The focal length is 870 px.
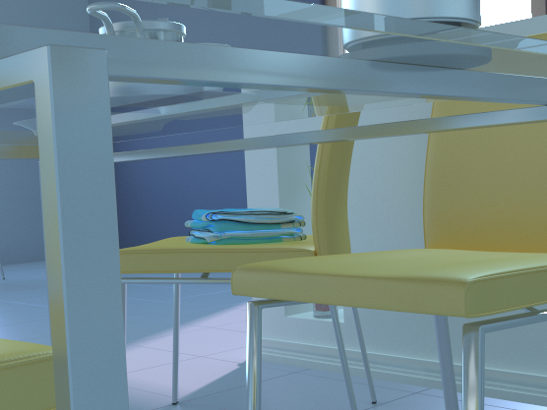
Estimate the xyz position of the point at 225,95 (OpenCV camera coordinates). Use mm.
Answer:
(-49, -111, 897)

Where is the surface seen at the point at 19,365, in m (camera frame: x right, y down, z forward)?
(-0.17, 0.11, 0.57)

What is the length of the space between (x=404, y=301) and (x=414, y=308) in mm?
15

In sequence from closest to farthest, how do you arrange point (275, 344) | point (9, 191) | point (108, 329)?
point (108, 329)
point (275, 344)
point (9, 191)

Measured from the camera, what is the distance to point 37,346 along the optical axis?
0.60 metres

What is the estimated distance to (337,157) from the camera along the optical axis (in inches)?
62.3

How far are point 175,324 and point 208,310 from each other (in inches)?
60.9

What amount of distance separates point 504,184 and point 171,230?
17.0 ft

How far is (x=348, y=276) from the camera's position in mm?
1008

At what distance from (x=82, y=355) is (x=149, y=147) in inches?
243

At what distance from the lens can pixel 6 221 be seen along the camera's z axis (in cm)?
647

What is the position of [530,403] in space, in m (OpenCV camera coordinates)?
(0.54, 0.42, 1.81)

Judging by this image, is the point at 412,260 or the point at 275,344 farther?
the point at 275,344

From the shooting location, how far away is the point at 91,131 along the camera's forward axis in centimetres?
41

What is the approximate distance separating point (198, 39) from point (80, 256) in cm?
20

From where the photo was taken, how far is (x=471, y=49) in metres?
0.66

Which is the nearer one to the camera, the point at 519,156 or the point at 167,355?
the point at 519,156

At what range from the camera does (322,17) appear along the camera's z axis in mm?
523

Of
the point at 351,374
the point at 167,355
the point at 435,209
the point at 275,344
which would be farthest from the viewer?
the point at 167,355

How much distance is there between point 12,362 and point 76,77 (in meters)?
0.24

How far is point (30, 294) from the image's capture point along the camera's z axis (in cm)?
440

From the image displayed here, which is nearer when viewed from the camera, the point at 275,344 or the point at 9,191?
the point at 275,344

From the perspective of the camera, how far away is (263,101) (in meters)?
0.98
